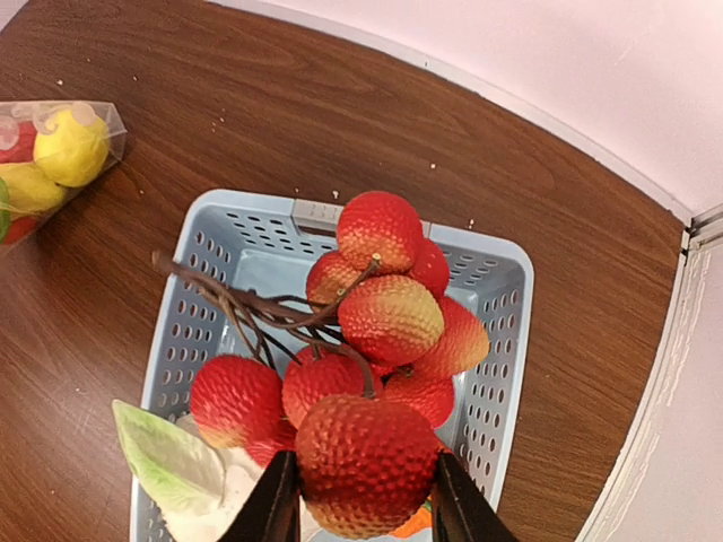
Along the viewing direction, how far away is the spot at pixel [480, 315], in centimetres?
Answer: 27.1 centimetres
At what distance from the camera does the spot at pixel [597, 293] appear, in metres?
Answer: 0.293 metres
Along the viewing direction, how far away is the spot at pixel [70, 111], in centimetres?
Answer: 24.5 centimetres
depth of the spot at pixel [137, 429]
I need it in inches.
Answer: 7.1 inches
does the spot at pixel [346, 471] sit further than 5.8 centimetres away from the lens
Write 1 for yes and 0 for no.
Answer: 1
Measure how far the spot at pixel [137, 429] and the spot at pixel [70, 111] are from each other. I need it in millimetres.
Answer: 271 millimetres
